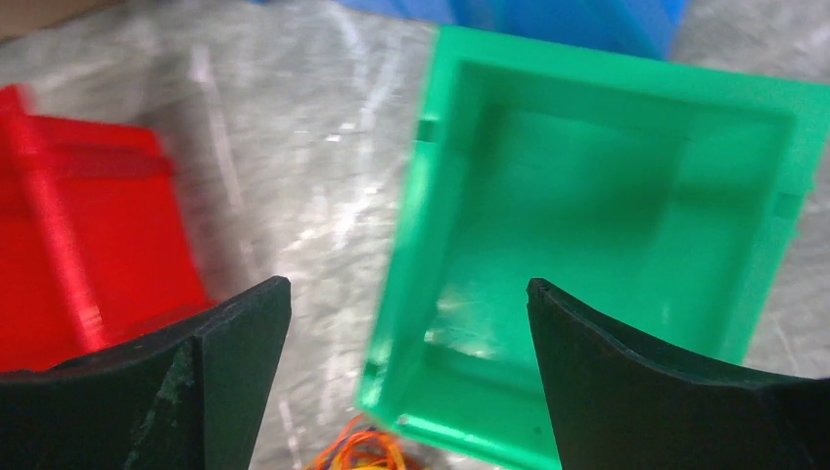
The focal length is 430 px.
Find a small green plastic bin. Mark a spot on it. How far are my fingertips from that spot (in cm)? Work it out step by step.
Where the fingertips would meet: at (406, 286), depth ~ 14.9 cm
Small green plastic bin: at (612, 168), depth ~ 20.5 cm
Ahead = object depth - fingertip depth = 20.5 - 14.9 = 5.6 cm
Right of the fingertips ~ 9.7 cm
Down from the fingertips ~ -5.0 cm
Straight-line distance = sqrt(ahead**2 + right**2 + down**2) = sqrt(5.6**2 + 9.7**2 + (-5.0)**2) = 12.3 cm
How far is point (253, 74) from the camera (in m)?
0.24
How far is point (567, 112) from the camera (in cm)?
19.2
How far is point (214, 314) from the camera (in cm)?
10.5
